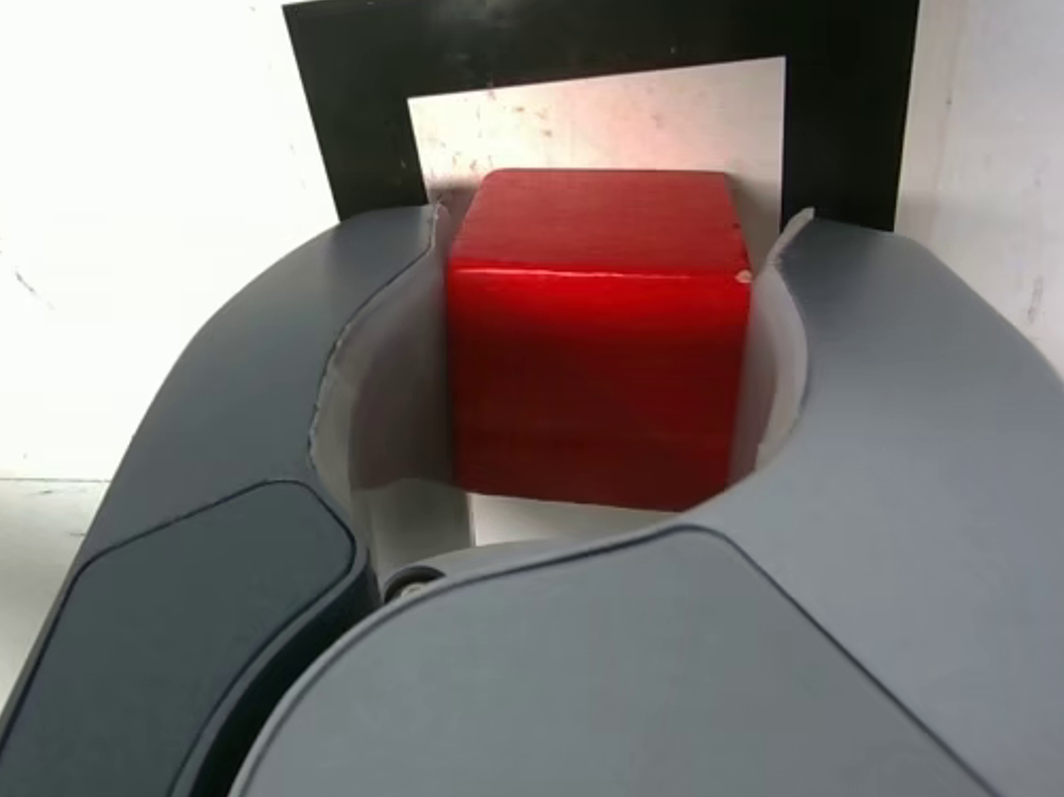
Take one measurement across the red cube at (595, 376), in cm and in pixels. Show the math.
Real size ≈ 5.4 cm
Opposite edges: (593, 503), (600, 171)
Apparent size = √((600 - 593)² + (503 - 171)²) = 332 px
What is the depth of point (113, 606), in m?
0.066
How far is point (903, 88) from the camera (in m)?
0.126
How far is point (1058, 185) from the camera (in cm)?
13.0
